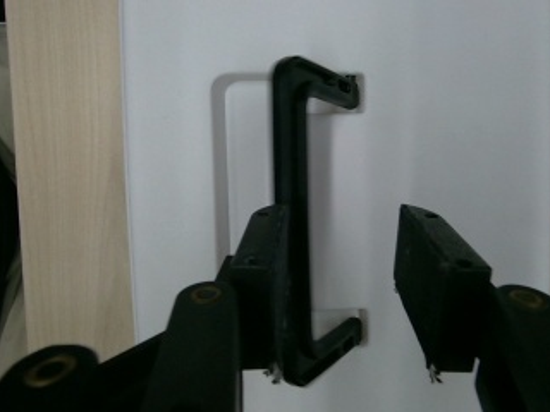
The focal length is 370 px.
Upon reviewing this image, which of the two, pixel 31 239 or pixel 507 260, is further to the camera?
pixel 31 239

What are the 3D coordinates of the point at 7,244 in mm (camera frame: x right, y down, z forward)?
(-247, 36, 365)

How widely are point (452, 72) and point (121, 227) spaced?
0.249 meters

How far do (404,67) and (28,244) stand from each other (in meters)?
0.291

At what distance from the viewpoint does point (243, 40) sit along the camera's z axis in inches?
5.63

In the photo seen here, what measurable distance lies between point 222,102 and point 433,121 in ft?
0.275

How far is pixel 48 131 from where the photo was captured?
0.288 m

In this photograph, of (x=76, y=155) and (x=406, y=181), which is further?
(x=76, y=155)

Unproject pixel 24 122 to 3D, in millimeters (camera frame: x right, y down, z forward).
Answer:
(-182, -61, 287)

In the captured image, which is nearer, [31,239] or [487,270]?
[487,270]

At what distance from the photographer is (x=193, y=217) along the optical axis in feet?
0.482

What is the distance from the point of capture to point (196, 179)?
14.6 centimetres

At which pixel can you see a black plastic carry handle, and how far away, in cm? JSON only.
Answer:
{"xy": [293, 172], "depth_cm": 13.2}

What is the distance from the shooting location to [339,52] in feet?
0.473

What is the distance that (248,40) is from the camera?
0.469ft

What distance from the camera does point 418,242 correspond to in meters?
0.086

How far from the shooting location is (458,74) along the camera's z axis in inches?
5.65

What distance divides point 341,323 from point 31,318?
0.259 metres
